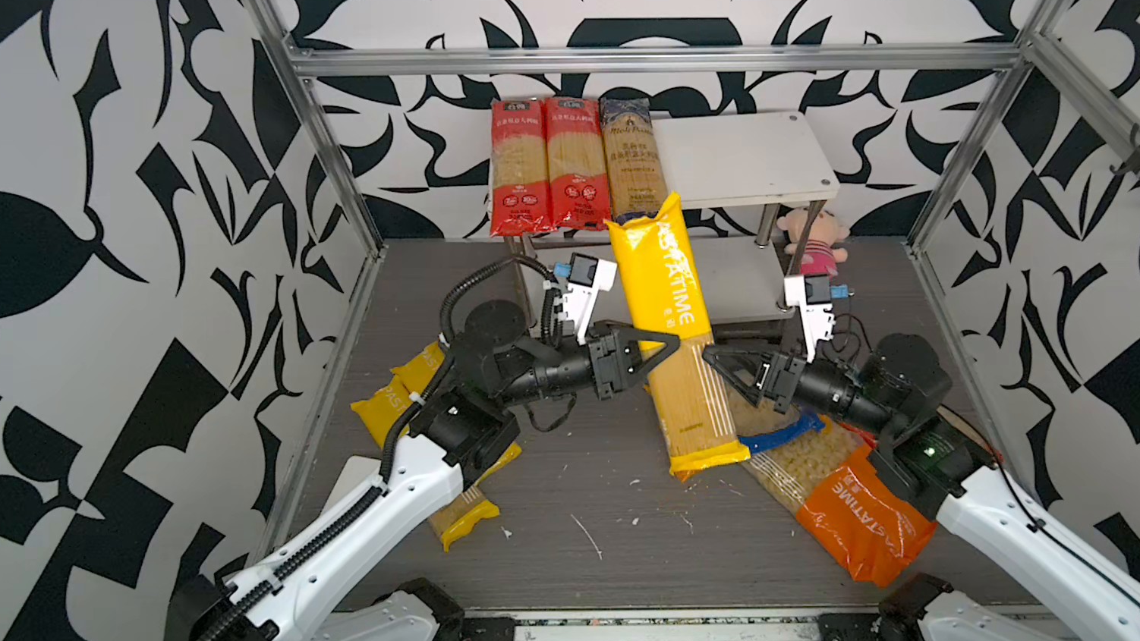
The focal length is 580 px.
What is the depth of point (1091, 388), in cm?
83.1
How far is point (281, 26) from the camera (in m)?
0.914
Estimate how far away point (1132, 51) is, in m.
0.766
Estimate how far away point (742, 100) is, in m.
1.041
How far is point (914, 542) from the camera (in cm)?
82.6
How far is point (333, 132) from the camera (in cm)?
107.7
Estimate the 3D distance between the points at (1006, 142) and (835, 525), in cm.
73.3
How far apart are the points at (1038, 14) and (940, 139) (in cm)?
24.6
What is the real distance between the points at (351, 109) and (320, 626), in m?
0.855
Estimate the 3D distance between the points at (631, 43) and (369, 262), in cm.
74.8
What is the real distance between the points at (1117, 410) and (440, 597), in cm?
91.7
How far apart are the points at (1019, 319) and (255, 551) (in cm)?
128.5
